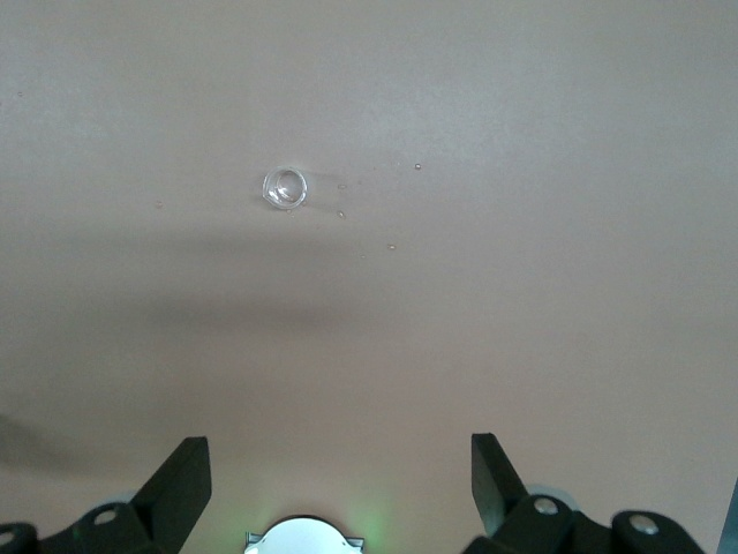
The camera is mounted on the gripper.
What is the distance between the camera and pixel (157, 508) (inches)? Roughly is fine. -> 4 inches.
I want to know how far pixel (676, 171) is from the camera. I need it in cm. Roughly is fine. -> 60 centimeters.
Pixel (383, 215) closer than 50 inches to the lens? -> Yes.
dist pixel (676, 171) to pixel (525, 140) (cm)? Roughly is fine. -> 21 centimeters.
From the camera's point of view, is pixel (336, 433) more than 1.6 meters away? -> No.
